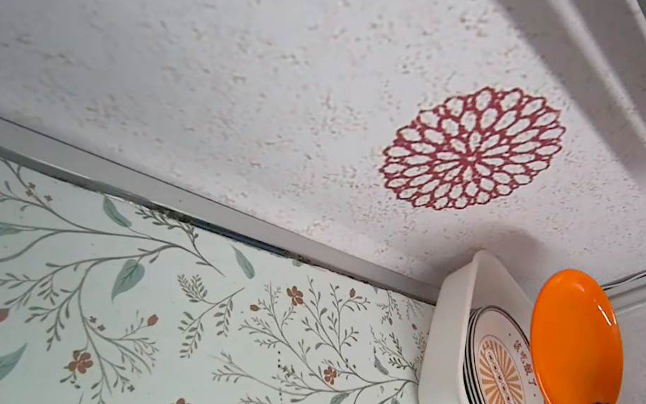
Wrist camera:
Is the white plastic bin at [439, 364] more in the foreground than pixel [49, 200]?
No.
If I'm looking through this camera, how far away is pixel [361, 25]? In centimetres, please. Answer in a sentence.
From the viewpoint of this photo, pixel [361, 25] is 32.4 centimetres away.
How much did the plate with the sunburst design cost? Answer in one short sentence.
I can't tell its price from the photo.
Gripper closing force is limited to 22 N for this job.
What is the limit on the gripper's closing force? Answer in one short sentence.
The gripper's closing force is limited to 22 N.
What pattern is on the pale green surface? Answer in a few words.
Leafy branches and small flowers
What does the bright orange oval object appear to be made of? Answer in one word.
Plastic
